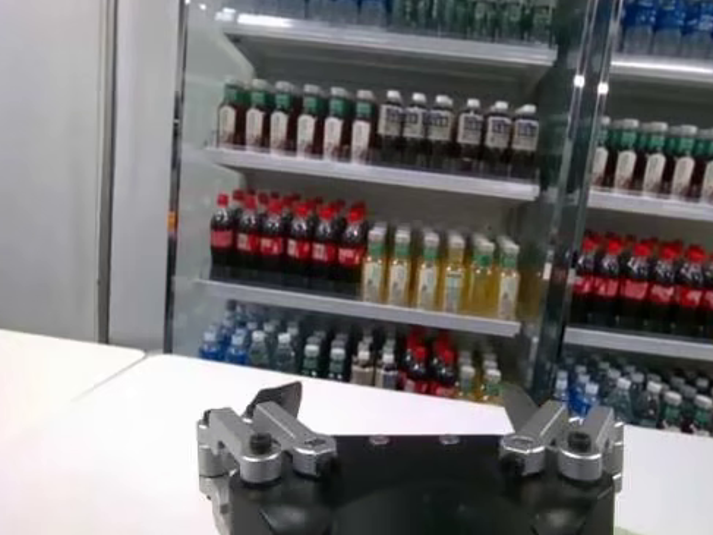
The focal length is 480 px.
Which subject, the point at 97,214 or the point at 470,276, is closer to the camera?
the point at 470,276

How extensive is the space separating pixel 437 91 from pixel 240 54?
2.181ft

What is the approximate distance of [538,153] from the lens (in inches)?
49.39

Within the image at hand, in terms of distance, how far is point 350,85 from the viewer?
4.921 ft

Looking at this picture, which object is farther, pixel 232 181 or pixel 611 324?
pixel 232 181

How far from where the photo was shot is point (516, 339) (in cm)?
125.6

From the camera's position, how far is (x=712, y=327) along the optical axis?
123.0 cm

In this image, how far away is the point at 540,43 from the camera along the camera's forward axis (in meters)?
1.244

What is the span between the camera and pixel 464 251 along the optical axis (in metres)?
1.330

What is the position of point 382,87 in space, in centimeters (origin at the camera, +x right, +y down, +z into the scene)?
(8.3, -55.3, 147.9)

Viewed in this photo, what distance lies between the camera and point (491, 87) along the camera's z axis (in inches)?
55.21

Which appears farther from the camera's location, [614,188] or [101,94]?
[101,94]

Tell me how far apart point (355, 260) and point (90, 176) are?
49.22 inches

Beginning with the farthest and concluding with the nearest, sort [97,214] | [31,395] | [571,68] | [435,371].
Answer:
1. [97,214]
2. [435,371]
3. [571,68]
4. [31,395]

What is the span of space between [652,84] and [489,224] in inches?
22.81

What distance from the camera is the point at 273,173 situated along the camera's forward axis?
1.591 m

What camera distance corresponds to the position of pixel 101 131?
5.924ft

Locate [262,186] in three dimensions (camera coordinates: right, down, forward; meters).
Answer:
(-0.308, -0.266, 1.615)

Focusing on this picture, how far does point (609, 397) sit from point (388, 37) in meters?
1.117

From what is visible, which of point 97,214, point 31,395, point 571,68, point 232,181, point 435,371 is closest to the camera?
point 31,395

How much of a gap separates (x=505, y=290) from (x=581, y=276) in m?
0.202

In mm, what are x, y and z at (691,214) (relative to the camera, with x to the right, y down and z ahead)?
(844, -132, 1161)

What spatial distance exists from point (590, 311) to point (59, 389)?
119.8 centimetres
